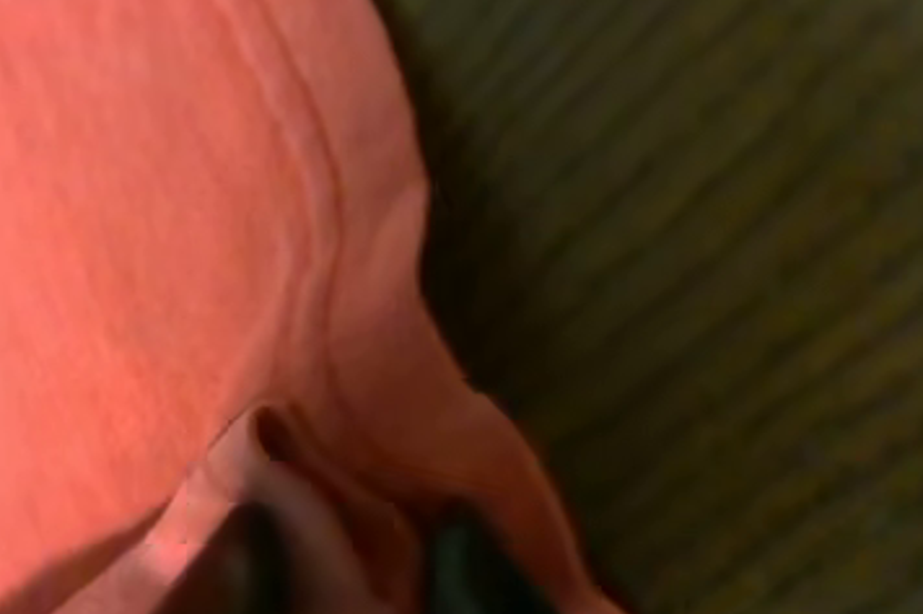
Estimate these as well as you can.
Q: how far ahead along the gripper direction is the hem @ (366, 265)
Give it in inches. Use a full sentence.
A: To be level with the hem @ (366, 265), the gripper must still advance 0.8 inches.
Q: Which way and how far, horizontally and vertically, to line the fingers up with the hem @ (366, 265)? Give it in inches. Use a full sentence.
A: To center the hem @ (366, 265) on the tool axis, the gripper moves 0.1 inches right and 1.1 inches up.
